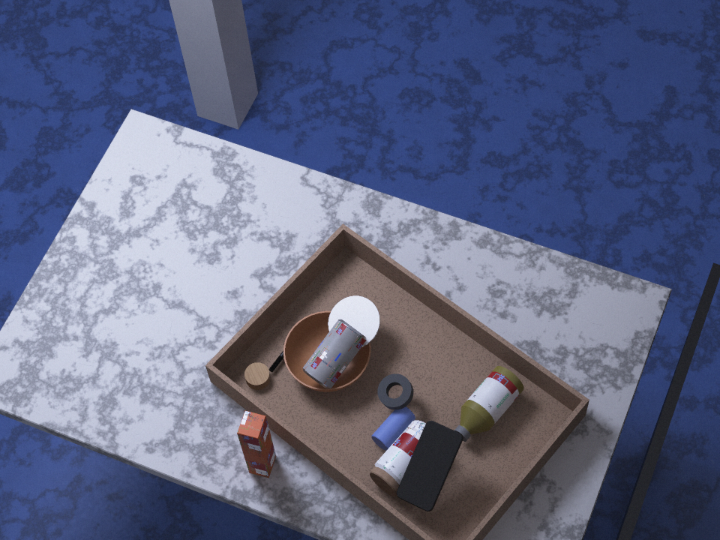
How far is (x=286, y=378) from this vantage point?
9.134ft

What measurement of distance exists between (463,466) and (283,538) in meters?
0.905

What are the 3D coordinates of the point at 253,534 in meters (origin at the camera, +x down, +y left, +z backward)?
(0.635, 0.257, -3.464)

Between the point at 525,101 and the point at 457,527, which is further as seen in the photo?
the point at 525,101

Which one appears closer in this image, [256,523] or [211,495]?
[211,495]

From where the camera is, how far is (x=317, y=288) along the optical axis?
9.435 ft

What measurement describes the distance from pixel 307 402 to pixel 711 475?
122.1cm

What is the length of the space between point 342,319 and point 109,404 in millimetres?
477

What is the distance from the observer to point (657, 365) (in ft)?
11.915

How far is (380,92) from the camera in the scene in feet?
13.360

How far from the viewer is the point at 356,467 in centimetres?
269.0

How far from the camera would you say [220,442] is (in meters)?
2.729

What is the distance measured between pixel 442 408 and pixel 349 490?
0.794 ft

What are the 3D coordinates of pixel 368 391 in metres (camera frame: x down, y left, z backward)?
(0.234, -0.017, -2.763)

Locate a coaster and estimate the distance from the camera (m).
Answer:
(357, 316), 2.764 m

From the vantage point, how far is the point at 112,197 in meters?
3.003

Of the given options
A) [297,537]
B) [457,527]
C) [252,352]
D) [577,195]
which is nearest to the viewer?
[457,527]

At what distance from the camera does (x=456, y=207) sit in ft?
12.730
